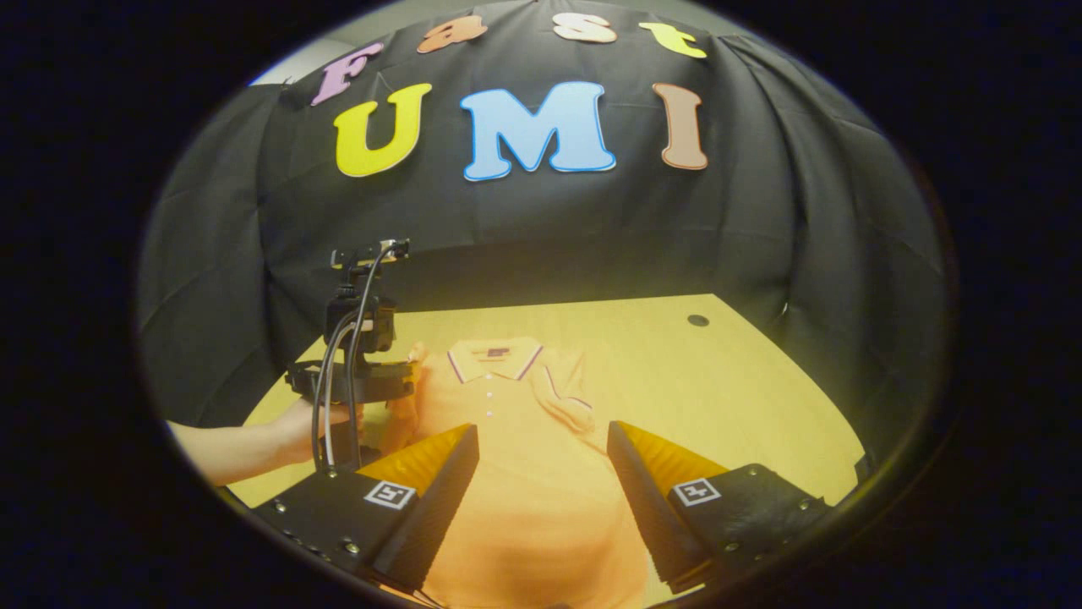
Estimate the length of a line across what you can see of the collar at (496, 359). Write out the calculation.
Real size: about 15.1 cm
Opposite edges: (450, 362), (536, 357)
Size in pixels = sqrt((536 - 450)^2 + (362 - 357)^2) = 86 px
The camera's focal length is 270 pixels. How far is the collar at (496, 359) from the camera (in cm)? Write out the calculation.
Distance from the camera = focal length * real size / size in pixels = 270 * 15.1 / 86 = 47.4 cm
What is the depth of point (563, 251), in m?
0.62
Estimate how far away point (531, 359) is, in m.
0.45
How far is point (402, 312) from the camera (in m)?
0.68
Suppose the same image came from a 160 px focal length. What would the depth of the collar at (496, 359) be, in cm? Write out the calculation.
Distance from the camera = focal length * real size / size in pixels = 160 * 15.1 / 86 = 28.1 cm
